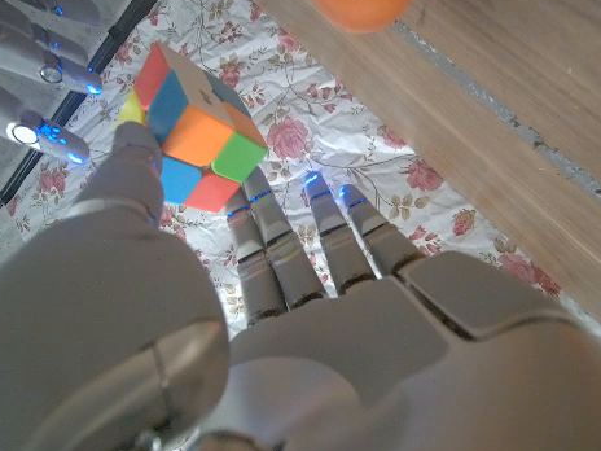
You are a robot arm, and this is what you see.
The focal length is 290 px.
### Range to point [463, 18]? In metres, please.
0.212 m

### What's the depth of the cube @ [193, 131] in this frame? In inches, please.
4.7 in

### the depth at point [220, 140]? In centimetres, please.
12.8 cm

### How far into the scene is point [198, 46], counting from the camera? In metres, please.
0.670 m

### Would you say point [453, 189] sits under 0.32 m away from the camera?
no

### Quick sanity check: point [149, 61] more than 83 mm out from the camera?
yes

